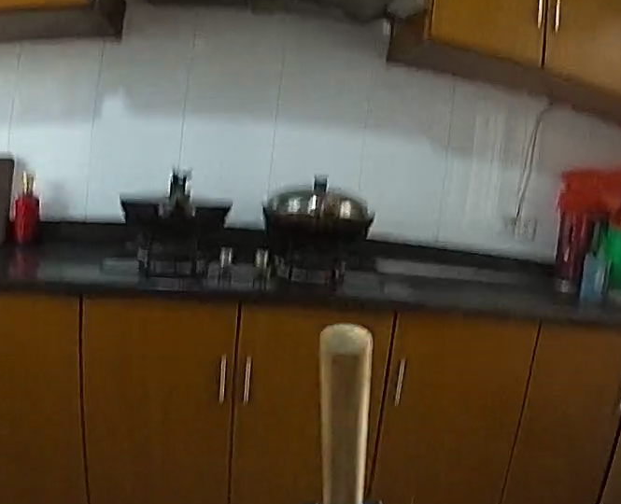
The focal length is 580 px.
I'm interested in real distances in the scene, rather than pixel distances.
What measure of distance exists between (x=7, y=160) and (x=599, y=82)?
189.7cm

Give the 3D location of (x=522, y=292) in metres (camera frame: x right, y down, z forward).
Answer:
(0.653, 0.108, 1.692)

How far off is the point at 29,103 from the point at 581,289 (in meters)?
1.96

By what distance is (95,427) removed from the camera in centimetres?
129.4

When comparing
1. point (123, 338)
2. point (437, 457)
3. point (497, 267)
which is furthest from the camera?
point (497, 267)

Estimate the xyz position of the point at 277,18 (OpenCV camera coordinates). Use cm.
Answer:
(-11.5, -79.9, 183.0)

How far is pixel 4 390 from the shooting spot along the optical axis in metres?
1.24

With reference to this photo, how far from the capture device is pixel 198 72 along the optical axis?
1.81 m

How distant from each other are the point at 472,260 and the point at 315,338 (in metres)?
0.86

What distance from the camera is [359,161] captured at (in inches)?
75.32

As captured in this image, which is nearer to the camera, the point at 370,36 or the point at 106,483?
the point at 106,483

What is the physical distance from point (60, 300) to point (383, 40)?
52.45 inches

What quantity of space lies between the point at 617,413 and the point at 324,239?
1032 mm

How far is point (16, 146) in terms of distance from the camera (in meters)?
1.73

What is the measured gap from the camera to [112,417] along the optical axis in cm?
129.9

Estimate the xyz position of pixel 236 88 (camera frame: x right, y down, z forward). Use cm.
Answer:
(-24.1, -54.6, 183.0)

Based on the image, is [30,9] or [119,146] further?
[119,146]

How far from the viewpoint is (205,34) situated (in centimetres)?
179.9

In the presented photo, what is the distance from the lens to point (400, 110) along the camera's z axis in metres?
1.92

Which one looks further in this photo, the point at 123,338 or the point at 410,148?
the point at 410,148

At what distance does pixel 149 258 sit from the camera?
148.8cm

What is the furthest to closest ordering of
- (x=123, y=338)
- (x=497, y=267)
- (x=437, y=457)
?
1. (x=497, y=267)
2. (x=437, y=457)
3. (x=123, y=338)

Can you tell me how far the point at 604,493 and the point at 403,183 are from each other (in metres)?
1.24
